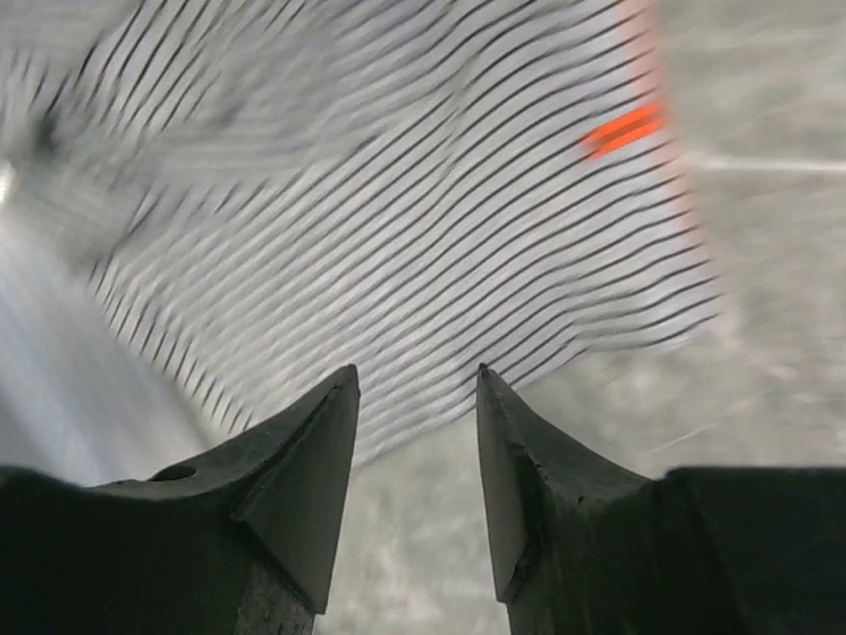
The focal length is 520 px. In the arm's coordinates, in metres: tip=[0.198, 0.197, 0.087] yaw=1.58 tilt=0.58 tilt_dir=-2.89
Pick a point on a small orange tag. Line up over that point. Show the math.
Small orange tag: pixel (641, 122)
Going straight down, the gripper lands at: (451, 301)
Error right in the picture ≈ 0.071 m
Error up in the picture ≈ 0.072 m
Picture right, in the arm's axes = (cos(yaw), sin(yaw)) = (cos(1.58), sin(1.58)) = (-0.009, 1.000)
Picture up, in the arm's axes = (-sin(yaw), cos(yaw)) = (-1.000, -0.009)
Move = error right × picture right + error up × picture up = 0.071 × (-0.009, 1.000) + 0.072 × (-1.000, -0.009) = (-0.073, 0.070) m
New position = tip + move = (0.198, 0.197) + (-0.073, 0.070) = (0.125, 0.267) m
Length of the move = √((-0.073)² + 0.070²) = 0.101 m
Already lined up (within 0.02 m)? 0.101 ≥ 0.02, so no
